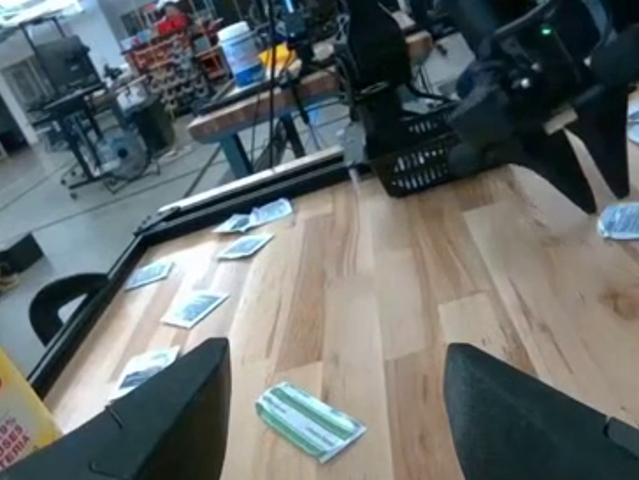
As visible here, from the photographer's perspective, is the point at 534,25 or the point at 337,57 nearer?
the point at 534,25

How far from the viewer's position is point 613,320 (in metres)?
0.353

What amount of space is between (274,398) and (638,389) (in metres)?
0.221

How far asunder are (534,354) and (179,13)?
5.023 metres

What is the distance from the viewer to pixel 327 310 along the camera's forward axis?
1.581 feet

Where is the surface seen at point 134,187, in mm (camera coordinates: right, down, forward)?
(-1442, -406, 4391)

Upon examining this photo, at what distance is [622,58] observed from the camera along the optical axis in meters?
0.378

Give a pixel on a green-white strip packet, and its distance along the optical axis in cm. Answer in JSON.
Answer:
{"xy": [308, 419], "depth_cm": 36.1}

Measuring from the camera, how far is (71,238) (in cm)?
370.6

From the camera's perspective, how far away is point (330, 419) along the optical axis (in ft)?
1.162

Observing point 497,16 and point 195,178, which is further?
point 195,178

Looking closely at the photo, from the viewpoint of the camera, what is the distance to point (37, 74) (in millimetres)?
4864

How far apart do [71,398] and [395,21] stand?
53.0cm

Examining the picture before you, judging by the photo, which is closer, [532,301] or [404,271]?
[532,301]

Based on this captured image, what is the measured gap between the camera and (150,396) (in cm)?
7.6

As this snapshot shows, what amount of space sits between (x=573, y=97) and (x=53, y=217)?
4561 millimetres

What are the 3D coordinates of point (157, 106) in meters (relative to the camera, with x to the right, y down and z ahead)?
(-1.358, -1.108, 4.755)

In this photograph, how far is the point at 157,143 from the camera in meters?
4.809
